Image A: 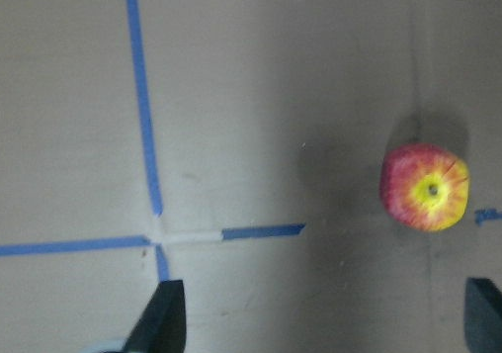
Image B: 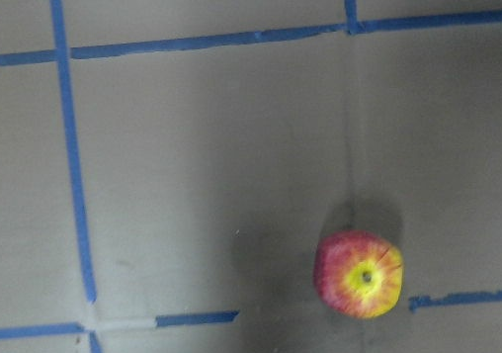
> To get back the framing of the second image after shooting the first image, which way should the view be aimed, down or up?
up
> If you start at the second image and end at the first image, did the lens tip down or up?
down
